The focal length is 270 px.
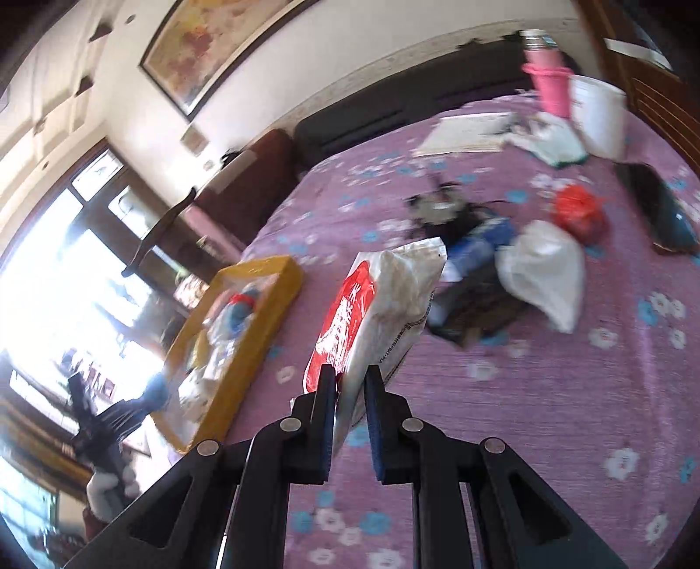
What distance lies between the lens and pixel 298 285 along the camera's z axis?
39.1 cm

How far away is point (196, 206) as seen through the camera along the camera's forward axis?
3.046ft

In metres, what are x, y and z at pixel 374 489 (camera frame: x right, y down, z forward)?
(0.022, 0.143, 0.169)

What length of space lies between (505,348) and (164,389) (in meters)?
0.443

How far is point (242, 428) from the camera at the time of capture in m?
0.281

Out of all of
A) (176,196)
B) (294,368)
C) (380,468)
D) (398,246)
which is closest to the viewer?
(380,468)

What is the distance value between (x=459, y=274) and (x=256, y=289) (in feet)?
1.066

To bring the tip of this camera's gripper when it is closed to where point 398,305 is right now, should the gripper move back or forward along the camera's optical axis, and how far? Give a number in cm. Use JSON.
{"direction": "back", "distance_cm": 2.6}

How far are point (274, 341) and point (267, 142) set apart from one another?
1.800 m

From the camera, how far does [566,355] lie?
0.146 metres

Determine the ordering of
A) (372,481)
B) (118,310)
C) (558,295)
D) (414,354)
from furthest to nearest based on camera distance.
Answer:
(118,310) → (414,354) → (372,481) → (558,295)

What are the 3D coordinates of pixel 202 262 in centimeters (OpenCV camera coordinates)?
(-56.2, -15.4, 93.7)

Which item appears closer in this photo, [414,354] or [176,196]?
[414,354]

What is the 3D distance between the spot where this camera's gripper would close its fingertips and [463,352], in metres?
0.119

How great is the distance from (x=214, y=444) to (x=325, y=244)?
0.392 meters

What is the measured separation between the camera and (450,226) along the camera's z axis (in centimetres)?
23.6

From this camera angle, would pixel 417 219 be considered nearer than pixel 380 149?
Yes

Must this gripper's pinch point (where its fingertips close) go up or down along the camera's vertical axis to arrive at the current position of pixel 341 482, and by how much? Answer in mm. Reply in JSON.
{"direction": "down", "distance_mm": 111}

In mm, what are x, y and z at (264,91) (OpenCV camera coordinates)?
(-608, -1578, 1487)

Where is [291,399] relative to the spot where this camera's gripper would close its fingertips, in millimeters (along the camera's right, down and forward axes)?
(-59, 66, 138)

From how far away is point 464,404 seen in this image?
176 millimetres

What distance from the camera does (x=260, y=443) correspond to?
66 millimetres

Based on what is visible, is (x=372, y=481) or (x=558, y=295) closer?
(x=558, y=295)

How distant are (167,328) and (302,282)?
3.158m

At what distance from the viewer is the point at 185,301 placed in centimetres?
241.4

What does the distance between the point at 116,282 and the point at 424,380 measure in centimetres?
337.9

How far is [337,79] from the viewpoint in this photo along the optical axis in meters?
1.327
